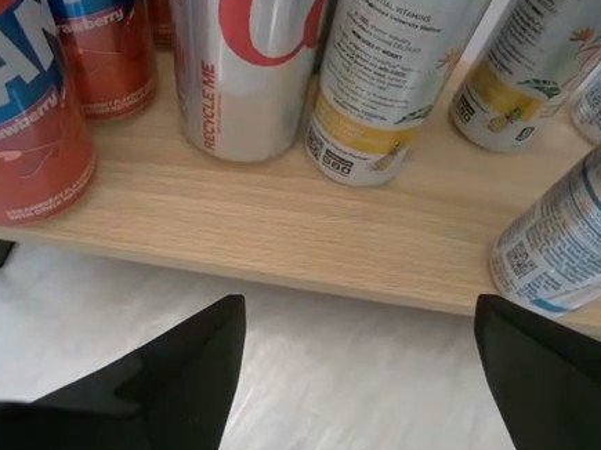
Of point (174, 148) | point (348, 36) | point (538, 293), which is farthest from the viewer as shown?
point (174, 148)

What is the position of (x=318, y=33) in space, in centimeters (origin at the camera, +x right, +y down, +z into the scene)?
(0.8, -7.8, 18.4)

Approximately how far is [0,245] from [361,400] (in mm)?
202

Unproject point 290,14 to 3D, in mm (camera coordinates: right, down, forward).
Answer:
(-3, -77, 165)

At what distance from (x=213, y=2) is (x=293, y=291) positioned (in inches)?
5.96

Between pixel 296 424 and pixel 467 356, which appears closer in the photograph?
pixel 296 424

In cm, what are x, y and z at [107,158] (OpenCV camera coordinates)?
(-9.5, -3.3, 22.4)

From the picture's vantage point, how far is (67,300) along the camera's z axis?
0.230 meters

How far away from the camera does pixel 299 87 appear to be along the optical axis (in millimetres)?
202

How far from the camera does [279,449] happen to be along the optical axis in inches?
8.25

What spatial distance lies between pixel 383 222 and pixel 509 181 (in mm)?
90

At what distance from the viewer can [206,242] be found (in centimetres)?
20.9

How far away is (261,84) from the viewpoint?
0.189 meters

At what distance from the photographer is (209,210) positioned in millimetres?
219

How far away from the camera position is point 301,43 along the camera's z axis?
18.0 centimetres

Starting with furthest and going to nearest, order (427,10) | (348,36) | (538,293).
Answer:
1. (538,293)
2. (348,36)
3. (427,10)

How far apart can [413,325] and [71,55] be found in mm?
217

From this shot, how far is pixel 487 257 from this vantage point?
23.1 cm

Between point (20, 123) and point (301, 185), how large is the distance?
127mm

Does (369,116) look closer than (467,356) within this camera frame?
Yes

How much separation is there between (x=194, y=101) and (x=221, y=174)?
4.0 centimetres

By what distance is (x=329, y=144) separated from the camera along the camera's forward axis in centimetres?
22.2

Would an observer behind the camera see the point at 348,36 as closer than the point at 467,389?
Yes
